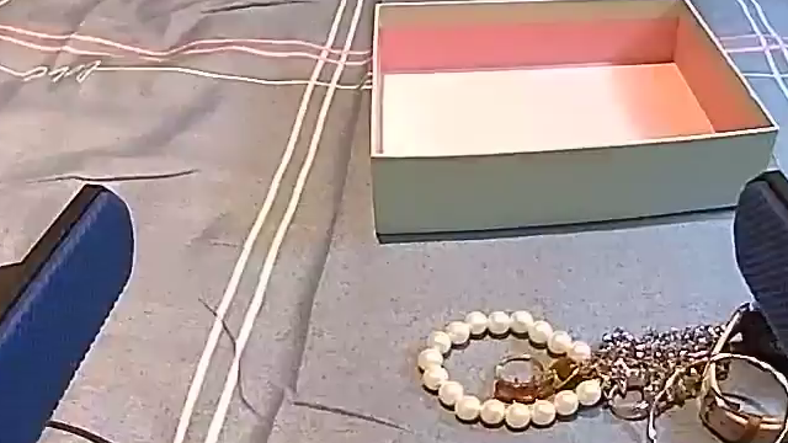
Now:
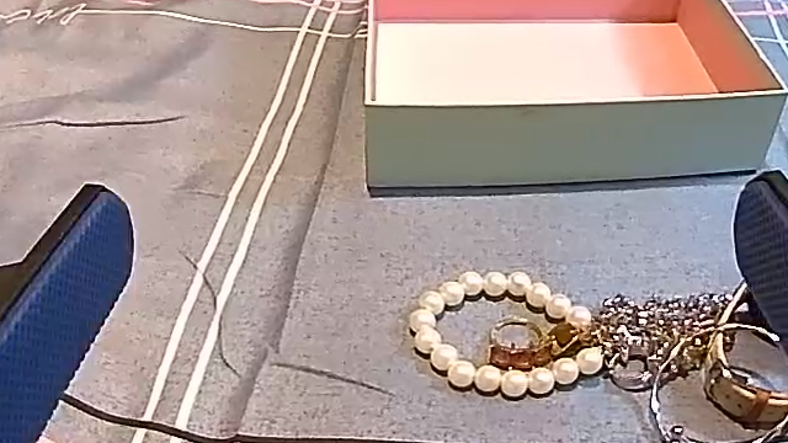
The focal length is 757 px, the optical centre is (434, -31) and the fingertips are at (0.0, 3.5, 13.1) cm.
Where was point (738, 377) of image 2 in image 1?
[731, 404]
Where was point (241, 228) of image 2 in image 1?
[257, 275]
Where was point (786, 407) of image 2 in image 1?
[777, 431]
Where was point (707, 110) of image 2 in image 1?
[702, 149]
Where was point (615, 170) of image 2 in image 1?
[613, 210]
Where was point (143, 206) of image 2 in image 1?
[159, 252]
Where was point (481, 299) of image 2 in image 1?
[485, 337]
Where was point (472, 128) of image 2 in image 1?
[473, 176]
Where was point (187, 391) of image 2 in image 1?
[210, 431]
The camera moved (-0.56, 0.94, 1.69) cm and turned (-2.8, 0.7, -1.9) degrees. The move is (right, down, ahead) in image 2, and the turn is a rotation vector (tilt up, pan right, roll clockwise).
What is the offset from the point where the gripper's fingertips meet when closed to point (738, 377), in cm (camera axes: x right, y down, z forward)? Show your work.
In image 1: (731, 404)
Lens distortion: significant, but it mostly cancels in the depth
Without the rotation = (731, 404) rotated by (2.8, -0.7, 1.9) degrees = (699, 363)
Parallax in x = 699 − 738 = -39 px
Pixels from centre = 699 − 434 = 265 px
Depth = (focal length × move right − pixels from centre × move ahead) / parallax = (757 × (-0.56) − 265 × 1.69) / (-39) = (-423.92 − 447.85) / (-39) = -871.77 / (-39) = 22.4 cm
Right of the camera ≈ 10.8 cm
Down from the camera ≈ 14.4 cm
From the fingertips = (right, down, depth) − fingertips = (10.8, 14.4, 22.4) − (0.0, 3.5, 13.1) = (10.8, 10.9, 9.3) cm
Would the fingertips close on that exact spot? no
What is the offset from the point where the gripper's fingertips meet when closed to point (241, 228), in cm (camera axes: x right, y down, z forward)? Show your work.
In image 1: (257, 275)
Lens distortion: too large to triangulate
Depth by eye ≈ 31.9 cm
Right of the camera ≈ -8.7 cm
Down from the camera ≈ 11.6 cm
From the fingertips = (right, down, depth) − fingertips = (-8.7, 11.6, 31.9) − (0.0, 3.5, 13.1) = (-8.7, 8.1, 18.8) cm
Would the fingertips close on that exact spot? no
